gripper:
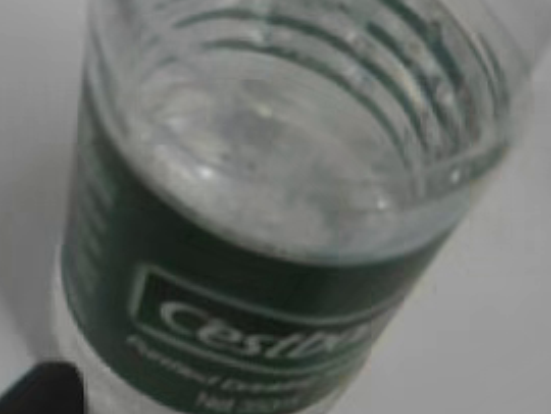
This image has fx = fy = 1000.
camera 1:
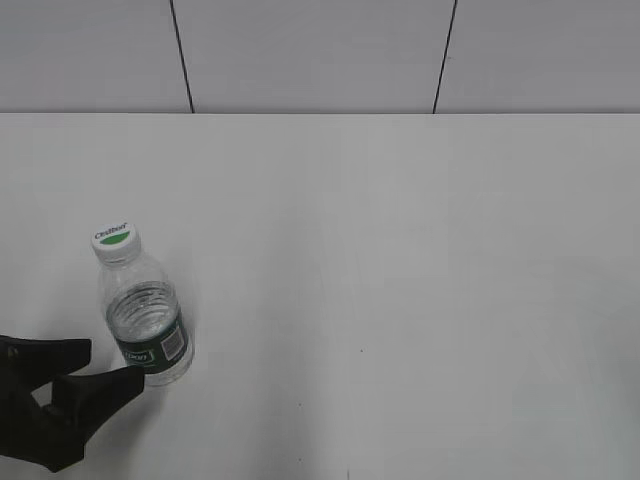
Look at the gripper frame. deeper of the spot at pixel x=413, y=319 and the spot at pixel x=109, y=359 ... the spot at pixel x=413, y=319
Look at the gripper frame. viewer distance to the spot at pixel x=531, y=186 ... 22.1 centimetres
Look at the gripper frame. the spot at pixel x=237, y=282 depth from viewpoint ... 11.9 centimetres
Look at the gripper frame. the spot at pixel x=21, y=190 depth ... 17.6 centimetres
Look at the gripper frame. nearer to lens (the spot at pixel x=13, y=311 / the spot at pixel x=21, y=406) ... the spot at pixel x=21, y=406
